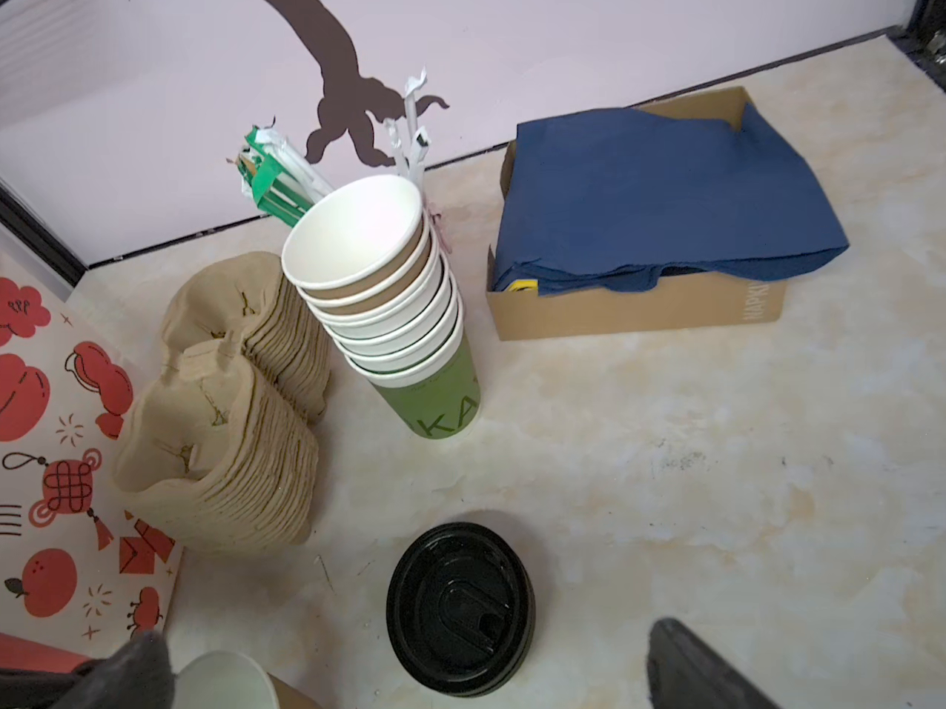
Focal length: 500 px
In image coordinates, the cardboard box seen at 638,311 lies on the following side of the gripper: right.
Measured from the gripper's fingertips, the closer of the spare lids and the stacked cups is the stacked cups.
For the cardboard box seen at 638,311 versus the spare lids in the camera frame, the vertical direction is up.
